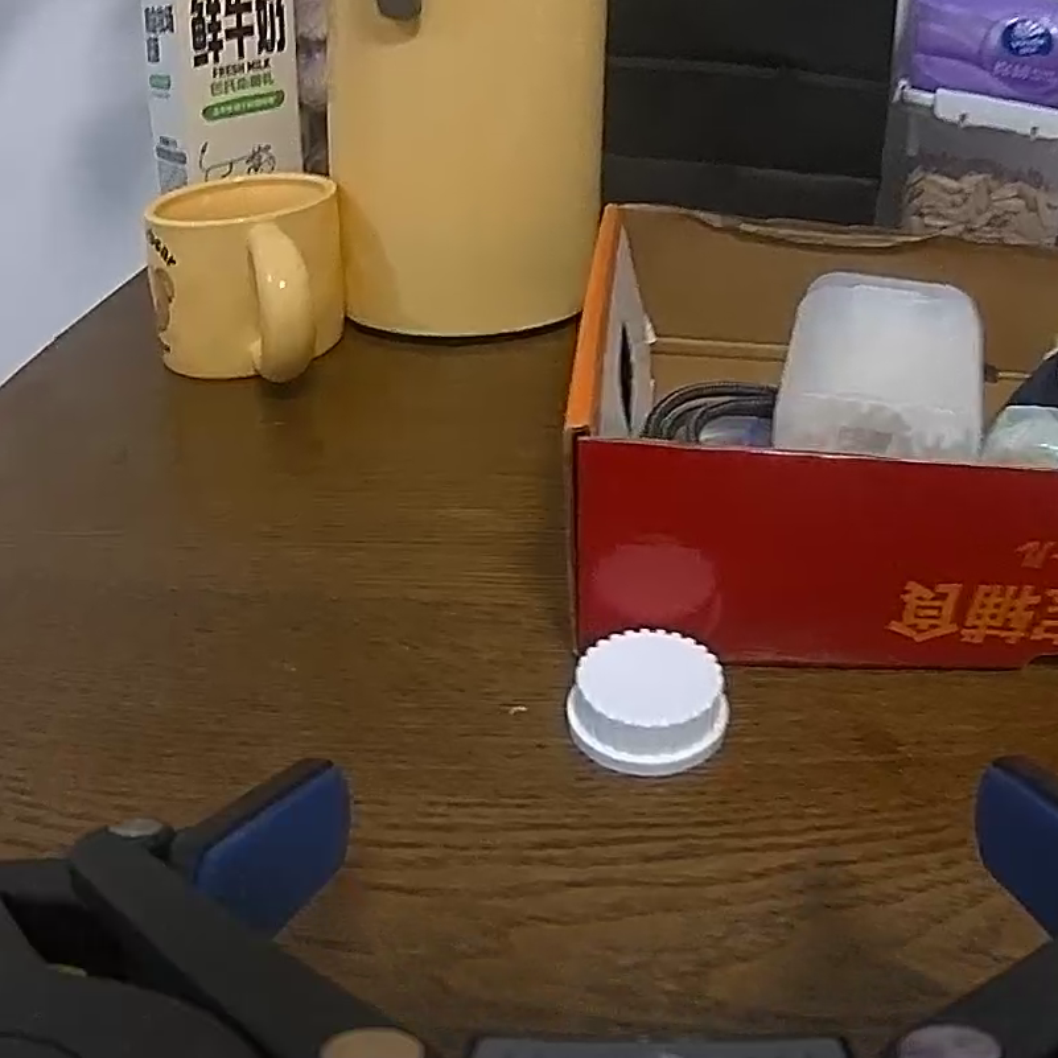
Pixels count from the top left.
- To slide the yellow thermos jug horizontally in the image until it touches the yellow mug, which way does the yellow thermos jug move, right or left?
- left
- Rotate this image 180 degrees: would the yellow thermos jug then appear higher than the large white ribbed cap seen at (649, 702)?
- no
- Leave the rightmost of the two items and take the other. Which one gets taken, the large white ribbed cap seen at (649, 702) or the yellow mug?
- the yellow mug
- With y measured downward from the top of the image, whose center has the higher y number, the large white ribbed cap seen at (649, 702) or the yellow mug?
- the large white ribbed cap
- If the camera had to dodge the red cardboard box seen at (1042, 565), which way should it dodge, right or left?
- left
- Does nudging the large white ribbed cap seen at (649, 702) toward the right edge of the picture mean closing in on the yellow thermos jug sideways?
- no
